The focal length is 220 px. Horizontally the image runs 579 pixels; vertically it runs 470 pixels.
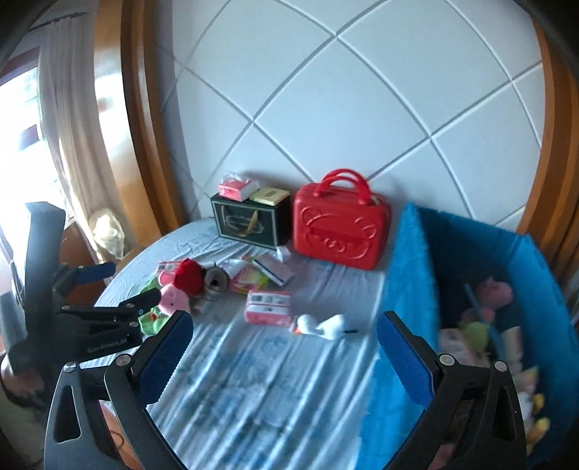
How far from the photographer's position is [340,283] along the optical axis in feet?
2.172

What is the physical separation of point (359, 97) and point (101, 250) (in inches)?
69.53

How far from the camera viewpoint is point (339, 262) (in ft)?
2.295

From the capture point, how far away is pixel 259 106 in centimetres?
65.2

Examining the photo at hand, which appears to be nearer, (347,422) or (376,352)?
(347,422)

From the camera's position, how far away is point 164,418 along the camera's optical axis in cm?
33.9

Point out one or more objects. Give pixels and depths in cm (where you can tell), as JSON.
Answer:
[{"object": "pink pig plush", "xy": [494, 289]}, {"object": "blue fabric bin", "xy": [409, 275], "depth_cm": 30.7}]

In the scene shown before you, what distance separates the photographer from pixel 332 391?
40.5cm

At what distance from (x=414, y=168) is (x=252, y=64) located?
637mm

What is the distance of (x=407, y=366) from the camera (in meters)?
0.074

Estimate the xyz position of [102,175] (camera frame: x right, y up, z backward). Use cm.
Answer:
(-142.0, 54.9, -122.6)

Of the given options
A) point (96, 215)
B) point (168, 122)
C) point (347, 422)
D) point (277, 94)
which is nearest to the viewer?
point (347, 422)

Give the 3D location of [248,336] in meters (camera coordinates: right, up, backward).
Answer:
(-0.095, -0.231, -0.533)

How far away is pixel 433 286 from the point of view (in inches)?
9.75

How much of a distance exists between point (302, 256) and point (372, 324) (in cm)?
33.5

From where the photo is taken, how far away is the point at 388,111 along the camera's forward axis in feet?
1.718

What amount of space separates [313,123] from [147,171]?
30.25 inches

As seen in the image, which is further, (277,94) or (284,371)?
(277,94)
